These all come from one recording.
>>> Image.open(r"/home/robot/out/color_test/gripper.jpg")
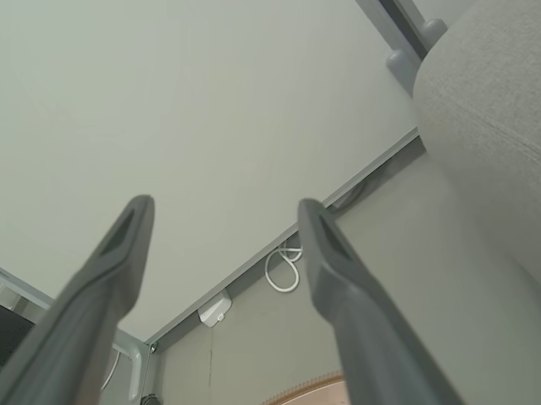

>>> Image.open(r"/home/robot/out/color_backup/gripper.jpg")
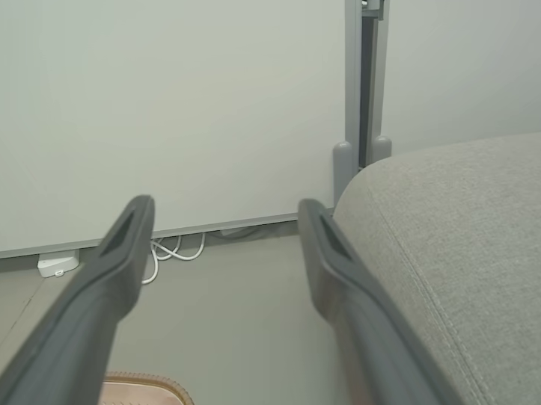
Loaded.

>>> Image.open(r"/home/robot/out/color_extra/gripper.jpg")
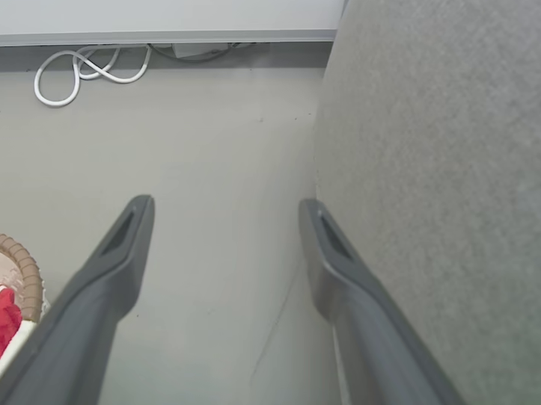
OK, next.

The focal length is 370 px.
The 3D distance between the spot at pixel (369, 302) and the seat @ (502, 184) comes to 6.3 cm.
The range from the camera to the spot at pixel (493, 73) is 12.0 cm.
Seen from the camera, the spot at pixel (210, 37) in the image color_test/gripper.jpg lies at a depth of 63.2 cm.
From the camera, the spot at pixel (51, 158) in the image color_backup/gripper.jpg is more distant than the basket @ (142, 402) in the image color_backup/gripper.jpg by 25.1 cm.
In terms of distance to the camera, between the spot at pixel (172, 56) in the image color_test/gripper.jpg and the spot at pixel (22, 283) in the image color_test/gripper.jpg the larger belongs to the spot at pixel (22, 283) in the image color_test/gripper.jpg.
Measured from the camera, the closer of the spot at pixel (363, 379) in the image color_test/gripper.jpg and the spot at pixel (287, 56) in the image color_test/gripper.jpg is the spot at pixel (363, 379) in the image color_test/gripper.jpg.
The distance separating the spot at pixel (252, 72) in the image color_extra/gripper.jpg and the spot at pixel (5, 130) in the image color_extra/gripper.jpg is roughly 40.8 cm.
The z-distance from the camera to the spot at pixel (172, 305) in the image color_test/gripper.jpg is 95.7 cm.
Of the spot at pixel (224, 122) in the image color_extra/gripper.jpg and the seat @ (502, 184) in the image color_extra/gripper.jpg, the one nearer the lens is the seat @ (502, 184) in the image color_extra/gripper.jpg.
